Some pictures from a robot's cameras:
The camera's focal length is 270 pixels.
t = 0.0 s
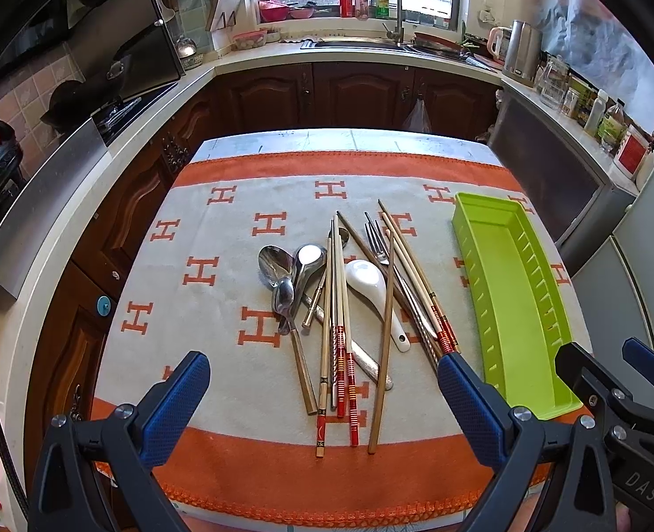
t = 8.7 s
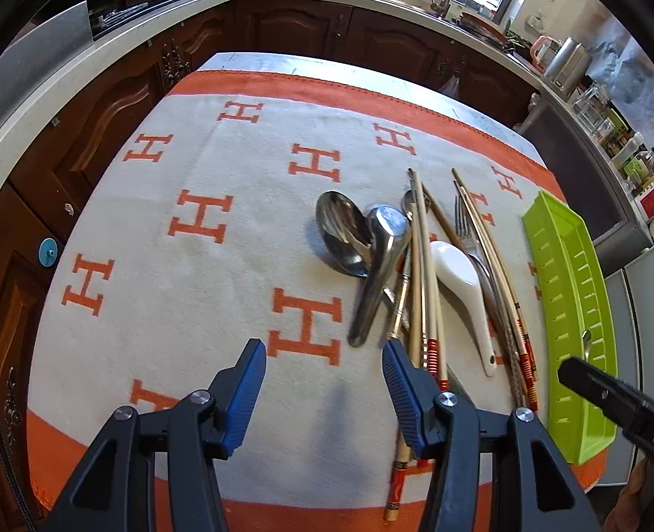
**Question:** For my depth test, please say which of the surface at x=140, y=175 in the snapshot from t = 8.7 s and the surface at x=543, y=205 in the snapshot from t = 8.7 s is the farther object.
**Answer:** the surface at x=543, y=205 in the snapshot from t = 8.7 s

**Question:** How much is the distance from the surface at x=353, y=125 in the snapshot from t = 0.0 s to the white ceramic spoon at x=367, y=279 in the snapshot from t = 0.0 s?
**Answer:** 0.874 meters

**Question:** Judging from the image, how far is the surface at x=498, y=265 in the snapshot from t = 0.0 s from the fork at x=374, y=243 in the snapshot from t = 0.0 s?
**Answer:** 0.177 meters

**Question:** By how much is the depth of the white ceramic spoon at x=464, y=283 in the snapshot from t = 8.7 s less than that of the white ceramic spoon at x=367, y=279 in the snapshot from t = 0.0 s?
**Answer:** 0.102 meters

